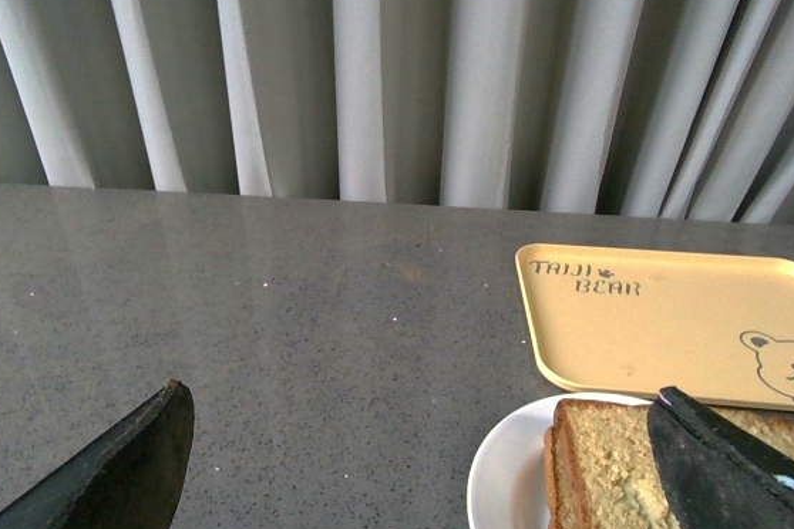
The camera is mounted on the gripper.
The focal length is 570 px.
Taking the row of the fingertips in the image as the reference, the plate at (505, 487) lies below it.
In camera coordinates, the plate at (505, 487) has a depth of 339 mm.
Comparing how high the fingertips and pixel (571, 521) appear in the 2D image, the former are higher.
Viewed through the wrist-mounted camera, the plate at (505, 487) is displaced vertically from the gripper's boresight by 207 mm down.
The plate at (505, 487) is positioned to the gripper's right.
